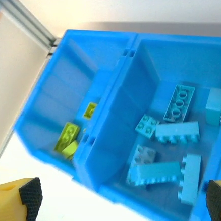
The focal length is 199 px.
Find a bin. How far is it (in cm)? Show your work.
Position in the image: (127, 72)
Endpoints: (108, 199), (201, 36)
Size in the image = √((201 - 108)² + (199 - 36)²) = 188 px
Physical size ≈ 24.7 cm
Distance from the camera = focal length · physical size / size in the image = 199 · 24.7 / 188 = 26.1 cm
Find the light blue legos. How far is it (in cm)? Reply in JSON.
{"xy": [177, 130], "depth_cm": 29.2}
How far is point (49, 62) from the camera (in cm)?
34.8
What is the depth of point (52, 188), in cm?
38.3
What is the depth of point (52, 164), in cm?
33.6
